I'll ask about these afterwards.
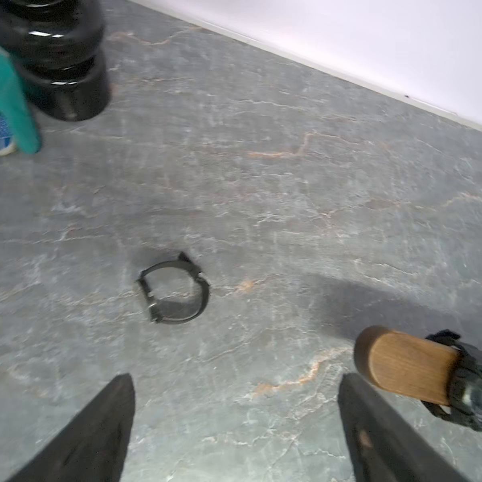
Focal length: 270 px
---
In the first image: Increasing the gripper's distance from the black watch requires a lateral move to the left.
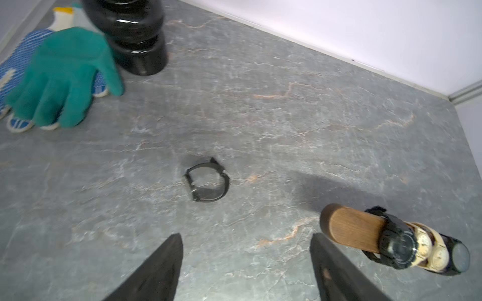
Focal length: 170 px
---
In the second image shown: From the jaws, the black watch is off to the right as seen in the photo.
